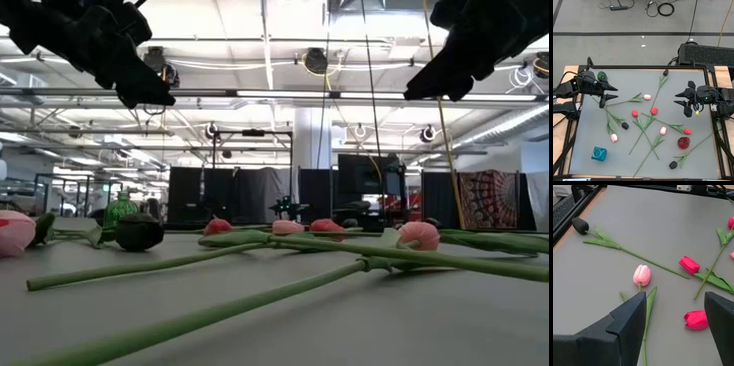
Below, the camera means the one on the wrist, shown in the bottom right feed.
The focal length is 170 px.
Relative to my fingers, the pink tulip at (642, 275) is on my left.
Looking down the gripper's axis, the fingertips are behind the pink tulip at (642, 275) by 22.1 centimeters.
